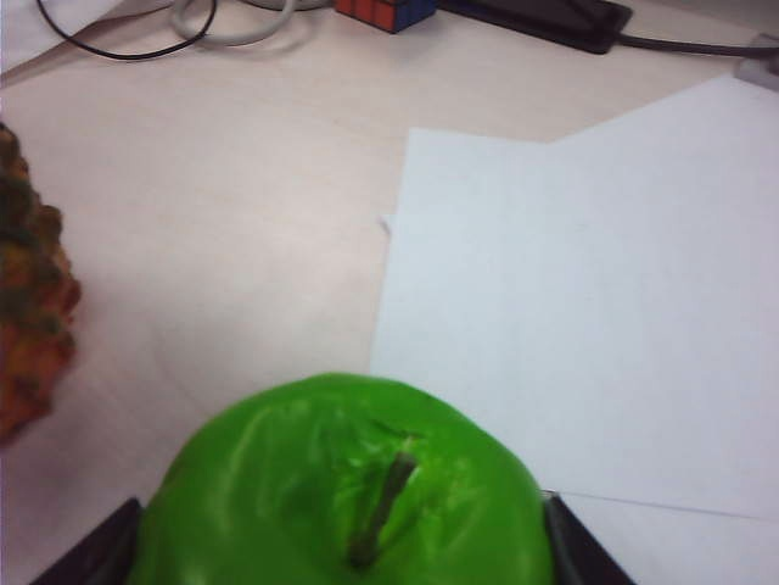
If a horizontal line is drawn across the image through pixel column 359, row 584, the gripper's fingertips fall above it.
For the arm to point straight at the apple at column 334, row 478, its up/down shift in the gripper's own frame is 6mm up.
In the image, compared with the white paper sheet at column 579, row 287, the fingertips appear lower.
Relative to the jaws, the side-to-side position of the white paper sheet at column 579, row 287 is 86mm right.
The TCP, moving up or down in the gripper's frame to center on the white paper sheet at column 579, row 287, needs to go 43mm down.
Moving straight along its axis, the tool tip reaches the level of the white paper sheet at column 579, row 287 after 146mm.
